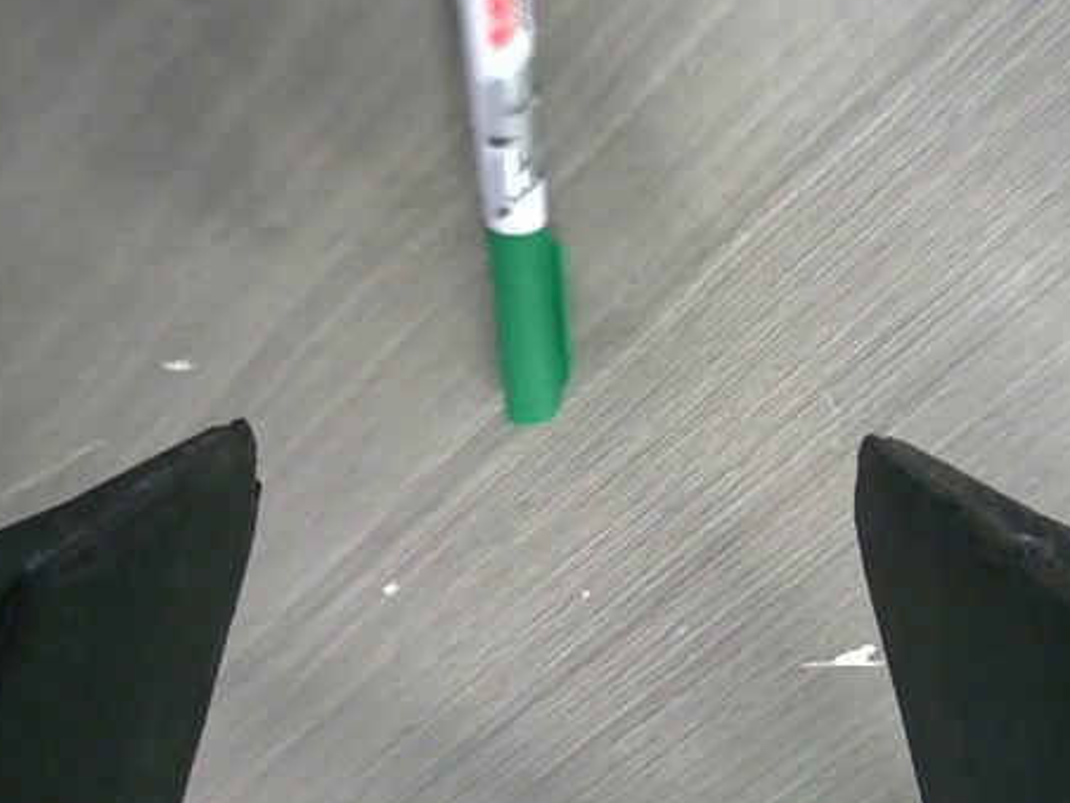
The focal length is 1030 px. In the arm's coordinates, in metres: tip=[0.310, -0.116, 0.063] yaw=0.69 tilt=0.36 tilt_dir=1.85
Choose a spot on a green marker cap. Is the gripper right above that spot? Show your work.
Green marker cap: pixel (524, 257)
Where the gripper would land: (519, 298)
Gap right in the image ~ 0.002 m
Gap up in the image ~ 0.009 m
Image right, in the arm's axes = (cos(yaw), sin(yaw)) = (cos(0.69), sin(0.69)) = (0.771, 0.637)
Image up, in the arm's axes = (-sin(yaw), cos(yaw)) = (-0.637, 0.771)
Move = gap right * image right + gap up * image up = 0.002 * (0.771, 0.637) + 0.009 * (-0.637, 0.771) = (-0.004, 0.008) m
Target = tip + move = (0.310, -0.116) + (-0.004, 0.008) = (0.306, -0.108) m
Distance to move = sqrt((-0.004)**2 + 0.008**2) = 0.009 m
Lined up (within 0.02 m)? 0.009 < 0.02, so yes
